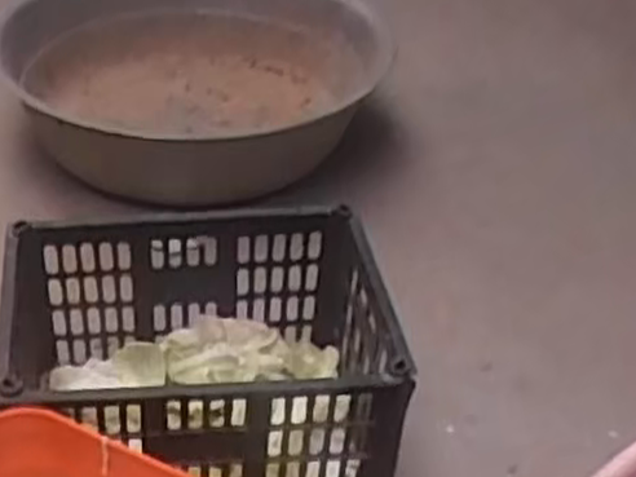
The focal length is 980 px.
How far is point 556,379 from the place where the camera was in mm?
1645

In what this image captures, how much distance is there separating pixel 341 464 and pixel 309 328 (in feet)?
1.052

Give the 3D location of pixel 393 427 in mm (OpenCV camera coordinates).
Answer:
(92, 233, 1223)

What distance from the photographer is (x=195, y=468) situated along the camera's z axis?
117.7 cm

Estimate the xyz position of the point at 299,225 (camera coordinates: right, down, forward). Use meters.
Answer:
(-0.026, -0.018, 1.348)

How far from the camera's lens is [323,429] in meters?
1.179

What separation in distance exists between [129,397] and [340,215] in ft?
1.384

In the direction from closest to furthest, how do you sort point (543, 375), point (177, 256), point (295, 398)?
point (295, 398)
point (177, 256)
point (543, 375)

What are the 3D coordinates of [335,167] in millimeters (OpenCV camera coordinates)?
(36, -153, 2121)

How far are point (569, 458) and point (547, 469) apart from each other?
42mm

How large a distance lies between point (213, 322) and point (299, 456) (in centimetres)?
28.3

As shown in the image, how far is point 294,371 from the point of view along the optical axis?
1432 millimetres

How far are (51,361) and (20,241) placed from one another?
25.3cm

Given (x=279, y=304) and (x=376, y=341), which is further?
(x=279, y=304)

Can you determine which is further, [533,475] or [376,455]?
[533,475]

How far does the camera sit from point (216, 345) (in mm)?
1395

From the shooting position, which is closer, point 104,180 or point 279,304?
point 279,304

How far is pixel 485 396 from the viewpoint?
154.1 centimetres

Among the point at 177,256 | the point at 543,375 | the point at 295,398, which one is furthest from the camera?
the point at 543,375

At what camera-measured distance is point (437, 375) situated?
1522 millimetres

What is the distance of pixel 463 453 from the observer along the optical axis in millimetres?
1455

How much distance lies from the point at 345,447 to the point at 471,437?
317 mm

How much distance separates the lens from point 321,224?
135.8cm
